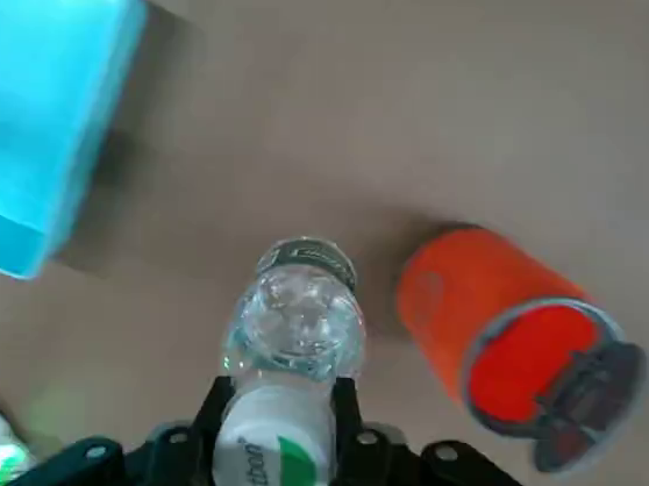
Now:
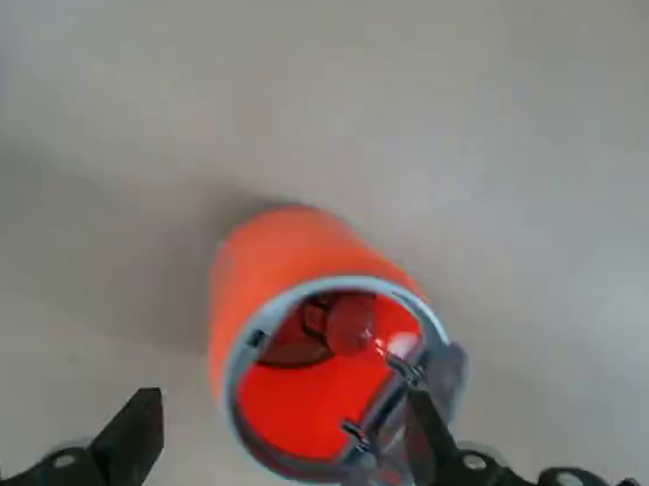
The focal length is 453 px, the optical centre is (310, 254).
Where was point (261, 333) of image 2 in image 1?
[488, 337]
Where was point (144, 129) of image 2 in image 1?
[352, 174]
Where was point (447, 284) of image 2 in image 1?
[581, 281]
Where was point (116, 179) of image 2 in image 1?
[330, 213]
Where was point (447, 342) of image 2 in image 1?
[622, 342]
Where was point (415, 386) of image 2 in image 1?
[597, 375]
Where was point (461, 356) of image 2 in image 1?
[637, 354]
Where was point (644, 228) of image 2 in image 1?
out of view
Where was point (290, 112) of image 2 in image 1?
[463, 153]
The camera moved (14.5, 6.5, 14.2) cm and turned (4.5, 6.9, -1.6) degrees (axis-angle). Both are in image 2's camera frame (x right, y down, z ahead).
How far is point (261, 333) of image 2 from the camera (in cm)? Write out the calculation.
Match in image 1: (488, 337)
Lens distortion: small
Corrected for the turn = (488, 337) rotated by (-4.5, -6.9, 1.6) degrees = (427, 375)
Parallax in x = 427 - 261 = 166 px
Pixels from centre = 427 - 310 = 117 px
Depth = (focal length × move right - pixels from centre × move ahead) / parallax = (453 × 14.5 - 117 × 14.2) / 166 = (6568.5 - 1661.4) / 166 = 4907.1 / 166 = 29.6 cm
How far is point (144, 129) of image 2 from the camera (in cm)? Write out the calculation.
Match in image 1: (352, 174)
Lens distortion: small
Corrected for the turn = (352, 174) rotated by (-4.5, -6.9, 1.6) degrees = (299, 211)
Parallax in x = 299 - 144 = 155 px
Pixels from centre = 299 - 310 = -11 px
Depth = (focal length × move right - pixels from centre × move ahead) / parallax = (453 × 14.5 - (-11) × 14.2) / 155 = (6568.5 - (-156.2)) / 155 = 6724.7 / 155 = 43.4 cm
